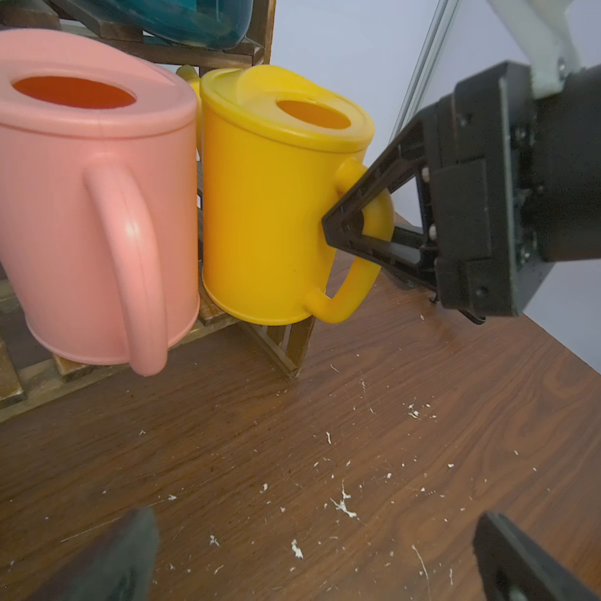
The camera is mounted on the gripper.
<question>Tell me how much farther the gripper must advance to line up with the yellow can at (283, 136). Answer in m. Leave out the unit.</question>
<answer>0.123</answer>
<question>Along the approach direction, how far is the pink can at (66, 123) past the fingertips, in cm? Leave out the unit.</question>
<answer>6.3</answer>
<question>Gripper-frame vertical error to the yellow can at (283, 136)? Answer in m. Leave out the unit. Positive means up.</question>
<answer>0.091</answer>
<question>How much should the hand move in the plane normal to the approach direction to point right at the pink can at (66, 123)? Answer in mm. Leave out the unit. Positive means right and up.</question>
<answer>-80, 93</answer>
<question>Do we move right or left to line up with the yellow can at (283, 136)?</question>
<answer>left</answer>
